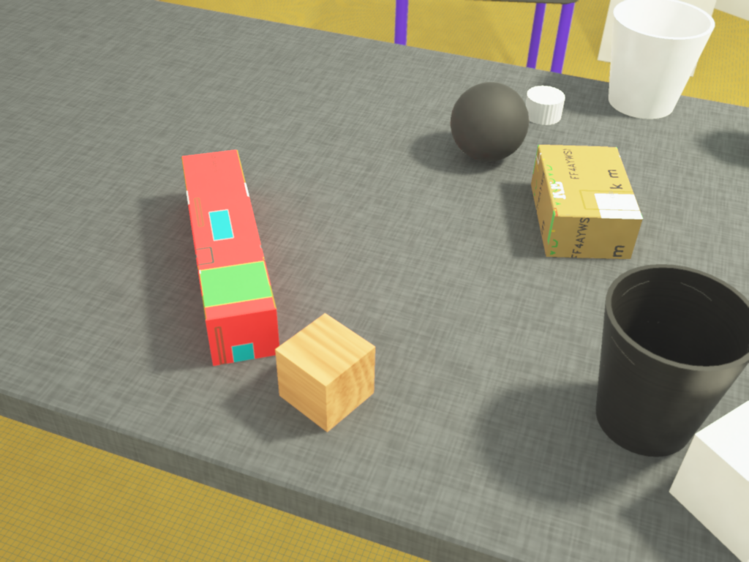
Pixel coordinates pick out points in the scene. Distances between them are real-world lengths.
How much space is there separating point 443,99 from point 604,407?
403mm

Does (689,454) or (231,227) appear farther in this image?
(231,227)

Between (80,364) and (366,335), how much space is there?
18.7 centimetres

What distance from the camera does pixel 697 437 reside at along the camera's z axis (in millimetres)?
425

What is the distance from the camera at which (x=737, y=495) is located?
0.415 meters

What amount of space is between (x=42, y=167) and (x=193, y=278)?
0.669 feet

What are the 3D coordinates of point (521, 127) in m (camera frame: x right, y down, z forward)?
(0.122, -0.127, 0.672)

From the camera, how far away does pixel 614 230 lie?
59.4 centimetres

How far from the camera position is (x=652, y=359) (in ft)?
1.365

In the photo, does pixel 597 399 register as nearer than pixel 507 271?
Yes

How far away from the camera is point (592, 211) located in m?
0.591

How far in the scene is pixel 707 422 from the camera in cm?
49.8

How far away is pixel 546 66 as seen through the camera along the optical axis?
8.316 ft

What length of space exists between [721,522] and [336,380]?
221 millimetres

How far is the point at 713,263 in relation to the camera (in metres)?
0.611

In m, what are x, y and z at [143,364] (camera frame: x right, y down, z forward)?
(-0.149, 0.054, 0.524)

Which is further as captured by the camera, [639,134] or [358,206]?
[639,134]
